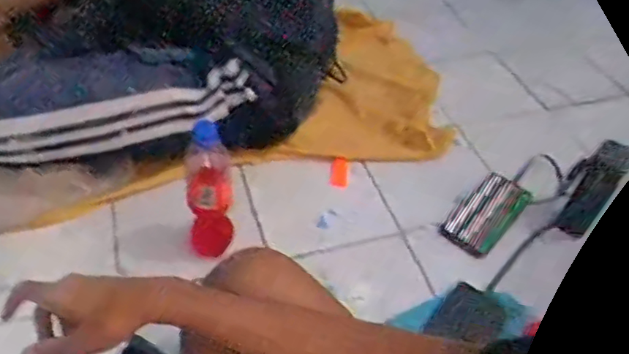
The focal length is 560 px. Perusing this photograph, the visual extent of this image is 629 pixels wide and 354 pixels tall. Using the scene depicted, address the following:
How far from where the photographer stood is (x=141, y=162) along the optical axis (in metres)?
0.81

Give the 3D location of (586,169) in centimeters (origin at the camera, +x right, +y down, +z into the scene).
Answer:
(39.8, -1.1, 81.5)

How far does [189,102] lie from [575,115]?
0.73 metres

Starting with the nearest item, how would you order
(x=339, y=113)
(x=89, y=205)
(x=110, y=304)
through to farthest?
(x=110, y=304) → (x=89, y=205) → (x=339, y=113)

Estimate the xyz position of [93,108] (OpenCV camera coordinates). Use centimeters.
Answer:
(-28.4, -8.8, 71.8)

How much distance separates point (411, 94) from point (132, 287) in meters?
0.65

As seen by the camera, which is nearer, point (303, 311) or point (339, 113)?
point (303, 311)

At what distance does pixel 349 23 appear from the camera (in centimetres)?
112.3

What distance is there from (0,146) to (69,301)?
0.28 metres

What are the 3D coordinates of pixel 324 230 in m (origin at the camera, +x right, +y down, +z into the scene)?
(0.014, 0.079, 0.818)

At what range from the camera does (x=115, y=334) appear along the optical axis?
521 mm

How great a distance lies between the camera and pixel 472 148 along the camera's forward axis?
1.01m

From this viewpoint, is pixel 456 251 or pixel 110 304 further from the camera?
pixel 456 251

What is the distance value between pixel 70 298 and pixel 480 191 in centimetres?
63.5

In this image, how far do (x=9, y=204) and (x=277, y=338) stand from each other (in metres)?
0.46

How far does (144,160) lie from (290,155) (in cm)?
22.5

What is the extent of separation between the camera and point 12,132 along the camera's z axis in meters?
0.68

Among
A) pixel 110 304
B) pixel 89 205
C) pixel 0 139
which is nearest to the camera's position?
pixel 110 304

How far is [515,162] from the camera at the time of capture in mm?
1086

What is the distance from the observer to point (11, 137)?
2.246 ft

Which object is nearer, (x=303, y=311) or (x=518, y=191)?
(x=303, y=311)

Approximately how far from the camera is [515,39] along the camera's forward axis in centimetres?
129.9

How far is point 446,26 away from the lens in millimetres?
1293
